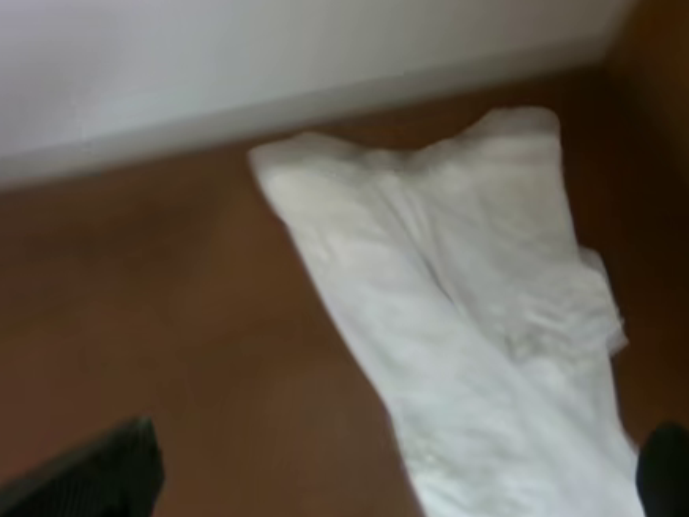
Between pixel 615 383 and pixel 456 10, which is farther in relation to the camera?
pixel 456 10

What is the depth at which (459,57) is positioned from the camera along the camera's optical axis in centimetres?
42.3

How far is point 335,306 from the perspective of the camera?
34.5 cm

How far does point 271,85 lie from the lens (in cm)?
39.1

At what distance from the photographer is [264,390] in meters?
0.33

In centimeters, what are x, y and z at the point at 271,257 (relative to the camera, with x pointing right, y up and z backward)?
(-4.9, 0.1, -36.4)

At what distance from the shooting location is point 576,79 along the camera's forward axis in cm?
44.8

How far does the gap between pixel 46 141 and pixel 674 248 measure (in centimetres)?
47.1

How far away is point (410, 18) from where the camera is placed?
371 millimetres

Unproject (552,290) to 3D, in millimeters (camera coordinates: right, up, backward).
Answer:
(150, -23, -354)

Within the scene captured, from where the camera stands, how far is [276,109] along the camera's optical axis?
414 millimetres

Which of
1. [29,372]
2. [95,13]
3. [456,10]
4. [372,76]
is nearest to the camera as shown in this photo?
[95,13]

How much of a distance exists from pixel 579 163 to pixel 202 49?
0.987ft

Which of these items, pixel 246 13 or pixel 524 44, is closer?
pixel 246 13

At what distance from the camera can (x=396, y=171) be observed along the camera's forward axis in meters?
0.38

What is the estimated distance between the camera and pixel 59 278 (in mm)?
354

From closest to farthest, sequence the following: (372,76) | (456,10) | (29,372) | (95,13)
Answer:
(95,13), (29,372), (456,10), (372,76)

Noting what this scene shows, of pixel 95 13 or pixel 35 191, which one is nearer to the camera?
pixel 95 13

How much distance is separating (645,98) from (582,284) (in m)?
0.21

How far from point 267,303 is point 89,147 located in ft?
0.59

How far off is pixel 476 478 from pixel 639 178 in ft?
0.92

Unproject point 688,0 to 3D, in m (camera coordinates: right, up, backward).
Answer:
(0.270, 0.203, -0.372)
